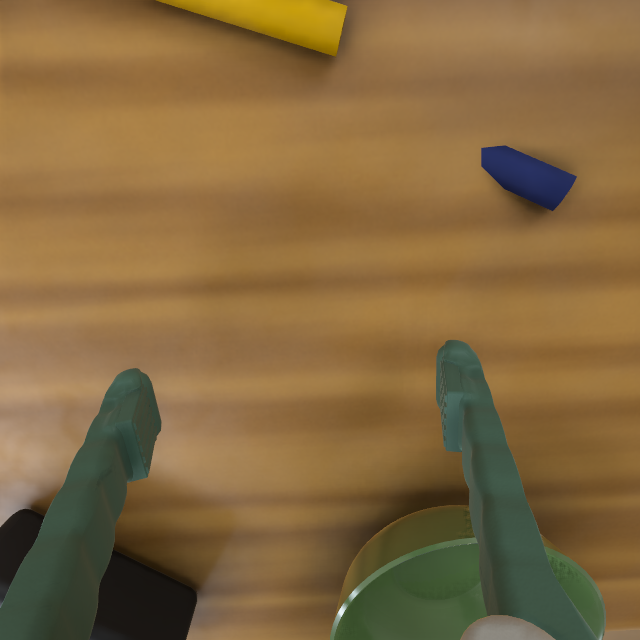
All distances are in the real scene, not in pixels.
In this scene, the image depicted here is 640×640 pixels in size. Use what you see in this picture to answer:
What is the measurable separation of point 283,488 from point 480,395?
0.154 m

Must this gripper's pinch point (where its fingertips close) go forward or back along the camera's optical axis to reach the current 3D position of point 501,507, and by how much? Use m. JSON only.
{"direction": "back", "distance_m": 0.087}

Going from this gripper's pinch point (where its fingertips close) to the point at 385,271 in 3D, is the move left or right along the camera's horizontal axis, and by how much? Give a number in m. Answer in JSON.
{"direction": "right", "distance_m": 0.044}

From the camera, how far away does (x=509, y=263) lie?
7.69 inches

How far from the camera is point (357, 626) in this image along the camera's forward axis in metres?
0.241

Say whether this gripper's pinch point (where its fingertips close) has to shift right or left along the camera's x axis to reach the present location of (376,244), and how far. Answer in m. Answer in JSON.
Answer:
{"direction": "right", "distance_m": 0.039}

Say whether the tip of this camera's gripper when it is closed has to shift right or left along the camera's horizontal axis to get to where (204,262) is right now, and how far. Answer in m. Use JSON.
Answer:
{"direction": "left", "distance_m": 0.048}

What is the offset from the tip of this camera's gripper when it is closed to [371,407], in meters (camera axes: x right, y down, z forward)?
(0.040, 0.021, 0.047)

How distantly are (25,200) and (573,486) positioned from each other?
34.7 cm

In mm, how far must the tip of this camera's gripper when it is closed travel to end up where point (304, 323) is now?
41

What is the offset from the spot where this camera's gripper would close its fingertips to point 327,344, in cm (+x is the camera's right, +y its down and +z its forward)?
(1.5, -1.6, 3.4)

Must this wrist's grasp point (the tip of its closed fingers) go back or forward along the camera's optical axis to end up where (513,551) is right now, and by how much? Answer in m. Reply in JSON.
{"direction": "back", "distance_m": 0.098}

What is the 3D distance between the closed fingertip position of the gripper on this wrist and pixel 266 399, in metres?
0.051

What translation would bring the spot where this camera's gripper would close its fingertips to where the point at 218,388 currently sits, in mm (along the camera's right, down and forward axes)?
(-47, 9, 41)

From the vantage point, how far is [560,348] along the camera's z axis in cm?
21.1

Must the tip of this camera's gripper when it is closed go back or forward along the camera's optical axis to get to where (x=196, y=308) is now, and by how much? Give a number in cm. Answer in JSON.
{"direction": "forward", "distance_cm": 2.6}

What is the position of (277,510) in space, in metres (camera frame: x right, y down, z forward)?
(-0.027, 0.122, 0.243)

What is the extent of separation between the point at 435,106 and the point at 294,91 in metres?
0.064

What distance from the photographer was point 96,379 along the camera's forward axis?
21.2 centimetres

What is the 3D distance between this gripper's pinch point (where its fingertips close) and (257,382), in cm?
4.8
